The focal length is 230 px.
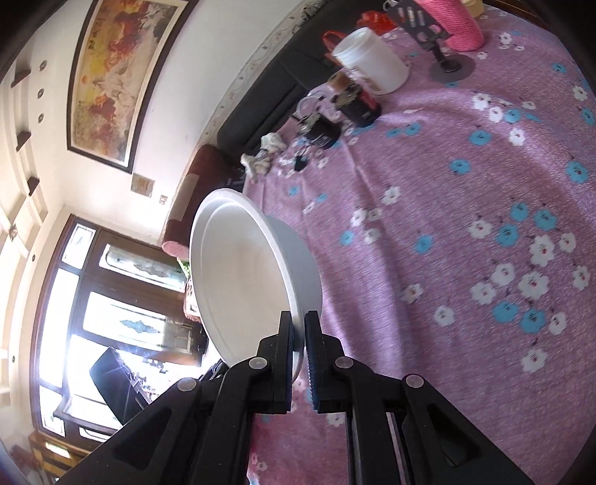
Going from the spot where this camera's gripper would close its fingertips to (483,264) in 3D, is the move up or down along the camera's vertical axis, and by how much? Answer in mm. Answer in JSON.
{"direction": "up", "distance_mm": 31}

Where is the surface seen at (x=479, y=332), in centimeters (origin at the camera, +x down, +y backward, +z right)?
(5.9, -12.9, 14.7)

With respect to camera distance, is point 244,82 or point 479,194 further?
point 244,82

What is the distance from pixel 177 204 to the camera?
4.595 feet

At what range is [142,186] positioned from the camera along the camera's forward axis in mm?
2129

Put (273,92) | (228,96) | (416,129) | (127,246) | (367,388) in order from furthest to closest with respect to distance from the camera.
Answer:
(127,246) > (228,96) > (273,92) > (416,129) > (367,388)

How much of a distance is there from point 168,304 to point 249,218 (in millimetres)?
3332

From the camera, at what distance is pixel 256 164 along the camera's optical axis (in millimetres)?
616

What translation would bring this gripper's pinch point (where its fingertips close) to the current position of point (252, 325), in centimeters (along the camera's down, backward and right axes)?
(2.4, -6.5, -3.8)

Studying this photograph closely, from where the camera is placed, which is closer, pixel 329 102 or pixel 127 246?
pixel 329 102

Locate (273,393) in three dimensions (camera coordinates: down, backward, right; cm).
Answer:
(4.4, -6.5, -0.7)

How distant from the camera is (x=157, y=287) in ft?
9.43

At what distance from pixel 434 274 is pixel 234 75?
5.898ft

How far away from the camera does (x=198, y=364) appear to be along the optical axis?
282.3 cm

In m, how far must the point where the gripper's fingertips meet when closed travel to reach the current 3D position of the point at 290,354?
0.04

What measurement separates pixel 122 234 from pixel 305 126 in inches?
140.65

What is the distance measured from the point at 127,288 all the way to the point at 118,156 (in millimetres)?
1800

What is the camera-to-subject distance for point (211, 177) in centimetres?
161.3

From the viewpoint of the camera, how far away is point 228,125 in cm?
145.5

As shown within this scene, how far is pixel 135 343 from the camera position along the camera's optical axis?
2.38 metres

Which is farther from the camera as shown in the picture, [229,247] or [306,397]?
[306,397]

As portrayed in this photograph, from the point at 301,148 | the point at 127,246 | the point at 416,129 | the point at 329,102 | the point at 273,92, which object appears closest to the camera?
the point at 416,129

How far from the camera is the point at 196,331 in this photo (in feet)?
9.81

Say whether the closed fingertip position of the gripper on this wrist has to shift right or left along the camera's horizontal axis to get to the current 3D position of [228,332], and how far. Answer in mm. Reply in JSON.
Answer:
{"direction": "left", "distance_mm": 62}

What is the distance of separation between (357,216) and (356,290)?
0.312ft

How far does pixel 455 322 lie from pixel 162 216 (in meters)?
3.17

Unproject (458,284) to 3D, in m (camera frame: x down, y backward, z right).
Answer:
(0.023, -0.158, 0.141)
